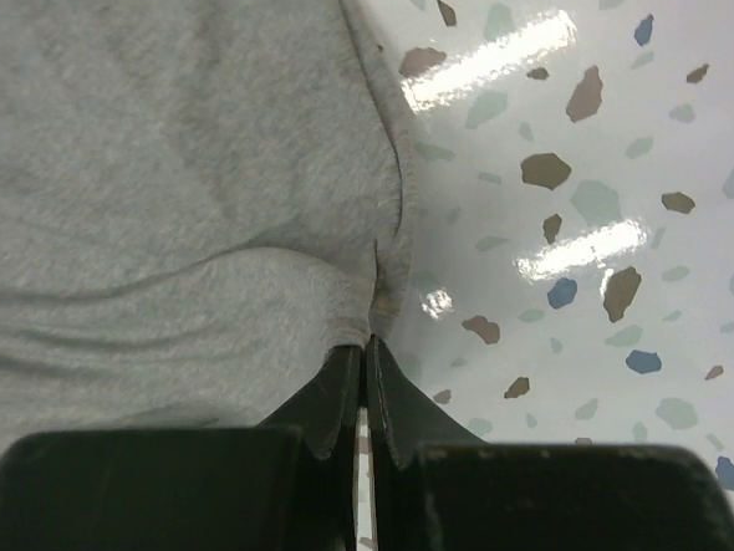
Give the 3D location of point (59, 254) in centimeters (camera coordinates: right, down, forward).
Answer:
(-17.5, -1.2, 27.6)

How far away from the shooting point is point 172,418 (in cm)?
28.8

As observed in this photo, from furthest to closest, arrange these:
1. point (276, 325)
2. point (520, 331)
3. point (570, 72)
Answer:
point (276, 325)
point (520, 331)
point (570, 72)

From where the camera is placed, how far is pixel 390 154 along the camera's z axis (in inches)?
8.97

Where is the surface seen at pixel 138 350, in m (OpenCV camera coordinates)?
(-0.132, 0.043, 0.280)

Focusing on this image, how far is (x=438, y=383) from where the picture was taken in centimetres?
25.4

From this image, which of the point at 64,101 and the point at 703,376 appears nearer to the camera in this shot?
the point at 703,376

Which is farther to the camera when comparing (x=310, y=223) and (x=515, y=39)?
(x=310, y=223)

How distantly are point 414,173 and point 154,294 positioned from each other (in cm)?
15.5

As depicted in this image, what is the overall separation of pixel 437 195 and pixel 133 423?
22.5 centimetres

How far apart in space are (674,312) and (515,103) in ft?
0.393

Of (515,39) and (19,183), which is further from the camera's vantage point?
(19,183)

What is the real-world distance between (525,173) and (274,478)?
21.2cm

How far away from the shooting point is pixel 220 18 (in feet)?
0.748

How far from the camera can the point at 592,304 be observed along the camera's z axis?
228 mm

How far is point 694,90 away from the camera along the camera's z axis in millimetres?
199

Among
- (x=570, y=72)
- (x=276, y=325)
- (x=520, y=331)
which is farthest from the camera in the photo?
(x=276, y=325)

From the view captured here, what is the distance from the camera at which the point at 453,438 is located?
7.8cm

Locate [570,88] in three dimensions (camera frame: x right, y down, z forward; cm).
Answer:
(8.6, -7.9, 20.8)

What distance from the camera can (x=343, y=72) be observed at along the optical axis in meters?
0.225

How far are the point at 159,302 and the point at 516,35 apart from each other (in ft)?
0.726

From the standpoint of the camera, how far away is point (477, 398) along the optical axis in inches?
9.90

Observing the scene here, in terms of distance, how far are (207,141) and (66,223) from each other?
99 mm
